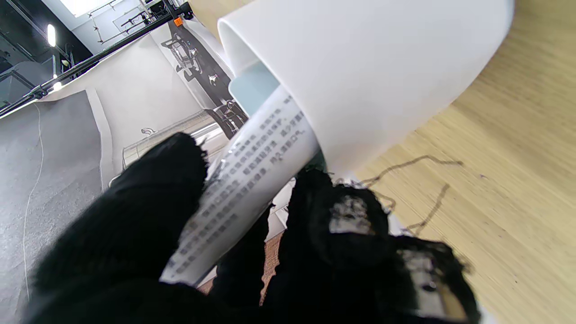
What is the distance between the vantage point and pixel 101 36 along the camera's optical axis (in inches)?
157.49

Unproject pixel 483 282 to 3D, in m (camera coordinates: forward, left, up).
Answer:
(0.253, -0.210, -0.115)

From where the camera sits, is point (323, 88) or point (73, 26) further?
point (73, 26)

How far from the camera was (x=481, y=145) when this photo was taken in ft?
0.535

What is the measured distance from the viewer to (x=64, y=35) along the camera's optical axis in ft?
12.659

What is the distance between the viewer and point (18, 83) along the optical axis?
3.303 metres

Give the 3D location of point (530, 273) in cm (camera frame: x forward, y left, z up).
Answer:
(19.0, -19.6, -8.0)

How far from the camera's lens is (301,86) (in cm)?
8.4

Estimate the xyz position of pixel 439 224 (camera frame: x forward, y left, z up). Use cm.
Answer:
(26.1, -16.8, -5.6)

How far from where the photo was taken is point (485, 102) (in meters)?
0.144

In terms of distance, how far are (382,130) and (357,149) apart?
0.014m

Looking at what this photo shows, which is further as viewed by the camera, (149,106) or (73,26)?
(73,26)

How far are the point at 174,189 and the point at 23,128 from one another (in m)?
1.007

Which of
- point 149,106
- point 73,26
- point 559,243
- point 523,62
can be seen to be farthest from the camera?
point 73,26

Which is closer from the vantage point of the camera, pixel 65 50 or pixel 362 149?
pixel 362 149

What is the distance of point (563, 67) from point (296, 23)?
120 mm

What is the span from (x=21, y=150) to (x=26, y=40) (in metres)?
4.556

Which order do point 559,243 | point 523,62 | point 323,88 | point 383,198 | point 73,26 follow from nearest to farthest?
point 323,88 < point 523,62 < point 559,243 < point 383,198 < point 73,26

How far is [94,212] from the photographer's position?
2.38 inches

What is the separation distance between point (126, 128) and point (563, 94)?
2.560 ft

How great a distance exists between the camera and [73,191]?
57.8cm

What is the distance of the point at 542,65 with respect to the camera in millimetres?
111

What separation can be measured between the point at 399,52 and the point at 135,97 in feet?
2.611
